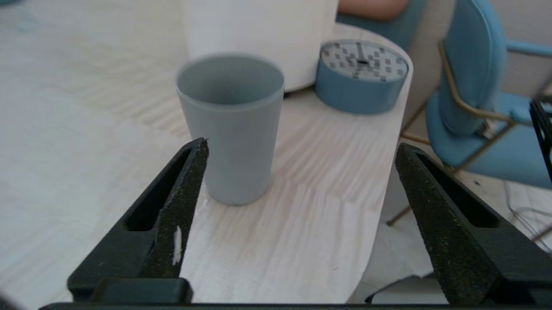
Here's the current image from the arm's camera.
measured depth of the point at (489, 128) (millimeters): 791
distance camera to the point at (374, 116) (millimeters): 381
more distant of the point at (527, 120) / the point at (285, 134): point at (527, 120)
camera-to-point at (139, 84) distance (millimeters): 436
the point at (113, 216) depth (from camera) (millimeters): 257
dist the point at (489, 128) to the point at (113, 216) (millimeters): 938
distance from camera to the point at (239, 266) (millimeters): 227
